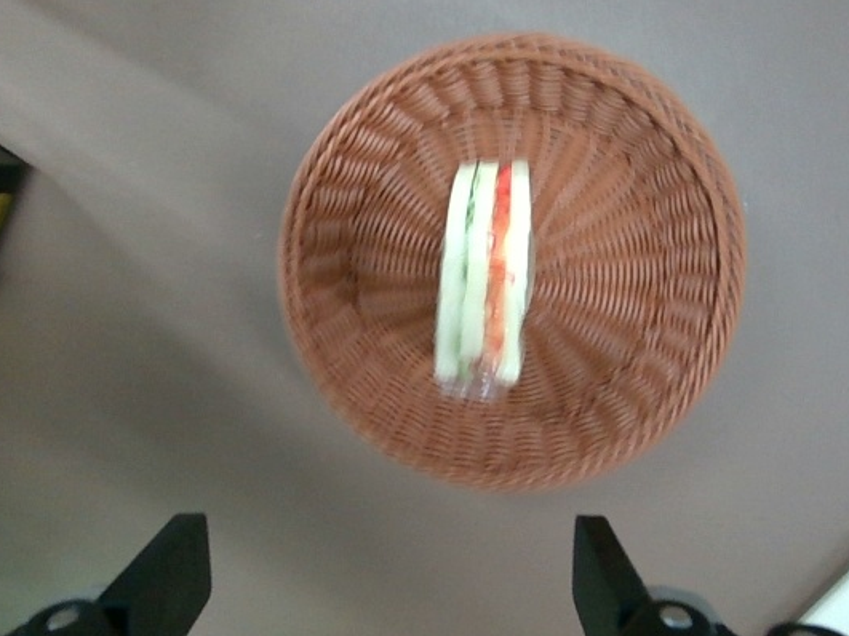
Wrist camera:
Operator: Test: the woven wicker basket width greater than 140 millimeters?
Robot: Yes
Operator: What distance is the woven wicker basket from the camera at?
Robot: Approximately 414 millimeters
